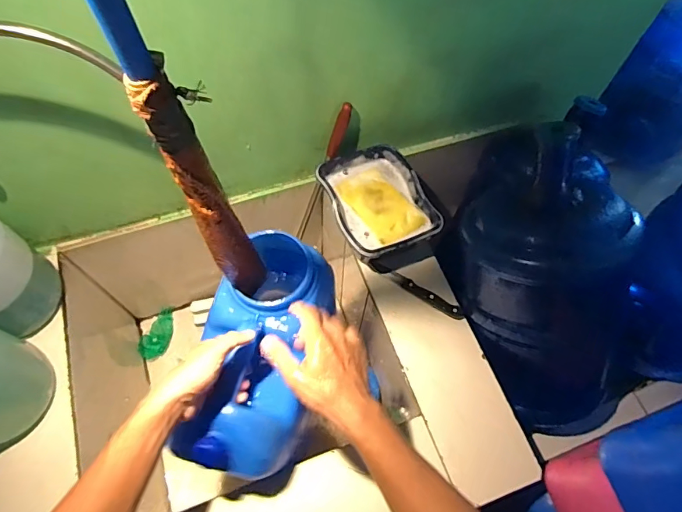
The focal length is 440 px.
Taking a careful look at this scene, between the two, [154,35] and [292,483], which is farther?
[292,483]

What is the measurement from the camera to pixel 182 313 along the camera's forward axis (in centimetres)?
111.9

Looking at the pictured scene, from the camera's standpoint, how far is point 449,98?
833 mm

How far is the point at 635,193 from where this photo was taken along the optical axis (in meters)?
1.214

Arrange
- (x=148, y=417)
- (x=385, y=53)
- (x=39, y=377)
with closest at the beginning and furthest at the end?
1. (x=148, y=417)
2. (x=39, y=377)
3. (x=385, y=53)

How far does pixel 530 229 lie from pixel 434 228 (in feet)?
0.500

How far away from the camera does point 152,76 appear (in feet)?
0.995

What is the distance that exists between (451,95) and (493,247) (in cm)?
33.8

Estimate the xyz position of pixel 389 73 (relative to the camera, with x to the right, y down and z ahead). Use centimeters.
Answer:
(7.9, -29.7, 72.4)

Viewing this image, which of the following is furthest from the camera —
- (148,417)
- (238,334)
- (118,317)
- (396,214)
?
(118,317)

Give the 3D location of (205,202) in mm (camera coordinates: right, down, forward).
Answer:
(-127, -50, 416)

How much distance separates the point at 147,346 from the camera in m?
1.072

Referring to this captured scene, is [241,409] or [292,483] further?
[292,483]

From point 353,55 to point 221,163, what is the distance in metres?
0.278

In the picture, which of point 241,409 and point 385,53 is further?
point 385,53

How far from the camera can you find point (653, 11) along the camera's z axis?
2.621 feet

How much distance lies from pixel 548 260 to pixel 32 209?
79.6 cm

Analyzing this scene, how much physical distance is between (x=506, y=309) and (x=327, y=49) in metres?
0.459

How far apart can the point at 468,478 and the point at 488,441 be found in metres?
0.061

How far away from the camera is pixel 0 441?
1.997 ft

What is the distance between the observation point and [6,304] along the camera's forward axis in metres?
0.634

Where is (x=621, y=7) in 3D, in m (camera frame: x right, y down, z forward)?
(0.491, -0.434, 0.777)

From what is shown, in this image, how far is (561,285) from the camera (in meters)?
0.642
